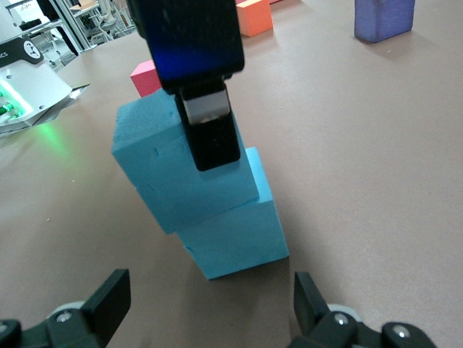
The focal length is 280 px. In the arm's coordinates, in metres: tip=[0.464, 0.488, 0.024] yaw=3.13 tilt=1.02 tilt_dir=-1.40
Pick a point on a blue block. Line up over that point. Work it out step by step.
Blue block: at (182, 196)
Where the gripper would land: (232, 303)
Error right in the image ≈ -0.001 m
Error up in the image ≈ 0.021 m
Image right, in the arm's axes = (cos(yaw), sin(yaw)) = (cos(3.13), sin(3.13)) = (-1.000, 0.012)
Image up, in the arm's axes = (-sin(yaw), cos(yaw)) = (-0.012, -1.000)
Move = error right * image right + error up * image up = -0.001 * (-1.000, 0.012) + 0.021 * (-0.012, -1.000) = (0.001, -0.021) m
New position = tip + move = (0.464, 0.488) + (0.001, -0.021) = (0.465, 0.467) m
Length of the move = sqrt(0.001^2 + (-0.021)^2) = 0.021 m
Lined up to begin with (within 0.02 m)? 0.021 >= 0.02, so no
